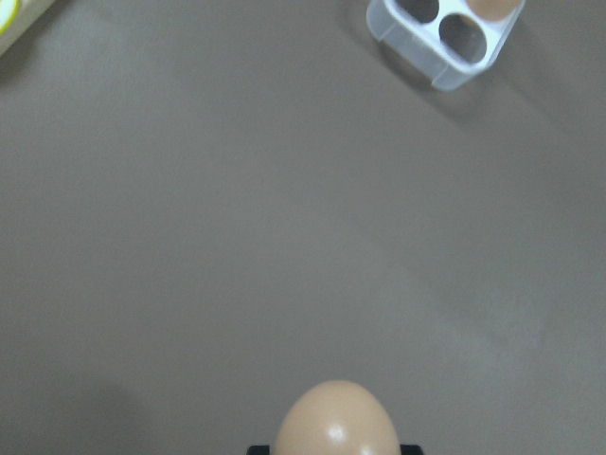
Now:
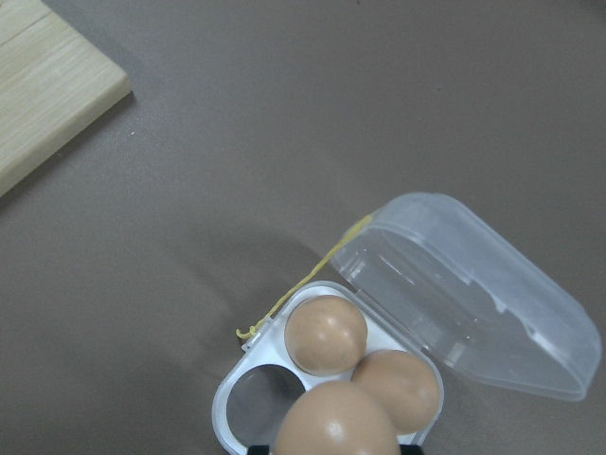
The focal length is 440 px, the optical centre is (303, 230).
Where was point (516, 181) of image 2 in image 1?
out of view
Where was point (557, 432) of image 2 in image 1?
[588, 64]
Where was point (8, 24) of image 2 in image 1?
out of view
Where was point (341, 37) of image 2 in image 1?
out of view
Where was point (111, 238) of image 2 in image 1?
out of view
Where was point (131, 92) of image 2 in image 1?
out of view
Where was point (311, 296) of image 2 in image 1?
out of view
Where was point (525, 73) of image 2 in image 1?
out of view
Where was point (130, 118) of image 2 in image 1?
out of view
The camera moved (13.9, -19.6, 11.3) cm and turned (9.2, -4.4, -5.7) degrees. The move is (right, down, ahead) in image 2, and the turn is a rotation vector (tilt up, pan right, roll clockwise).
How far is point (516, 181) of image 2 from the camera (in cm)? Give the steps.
Match in image 1: out of view, so can't triangulate
Depth ≈ 34.3 cm
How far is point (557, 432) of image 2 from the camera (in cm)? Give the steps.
Match in image 1: (588, 64)
Lens distortion: small
With the camera's turn undone = (588, 64) rotated by (-9.2, 4.4, 5.7) degrees = (637, 164)
Shift in y = 164 − 432 = -268 px
Pixels from centre = 164 − 230 = -66 px
Depth = (focal length × move down − pixels from centre × move ahead) / shift = (440 × (-19.6) − (-66) × 11.3) / (-268) = (-8624 − (-745.8)) / (-268) = -7878.2 / (-268) = 29.4 cm
